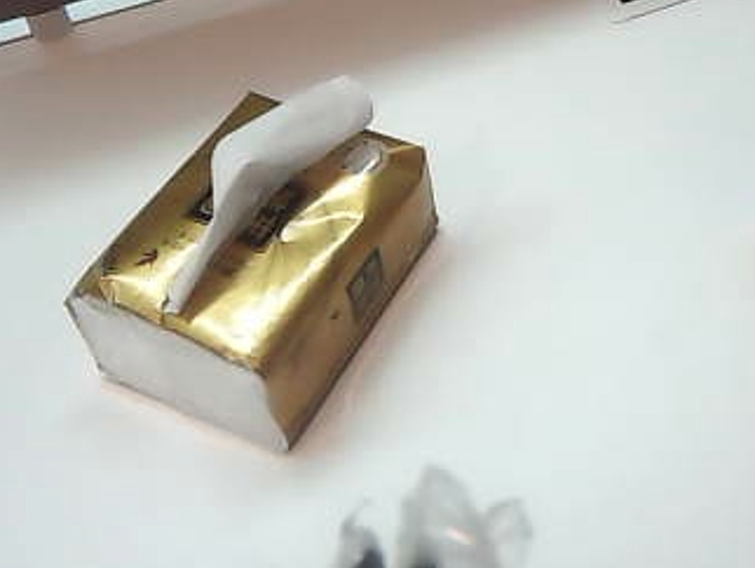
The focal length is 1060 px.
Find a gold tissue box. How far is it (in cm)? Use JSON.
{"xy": [291, 296], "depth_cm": 42.3}
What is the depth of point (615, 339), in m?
0.471
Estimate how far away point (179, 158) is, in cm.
56.6
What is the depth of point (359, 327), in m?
0.466
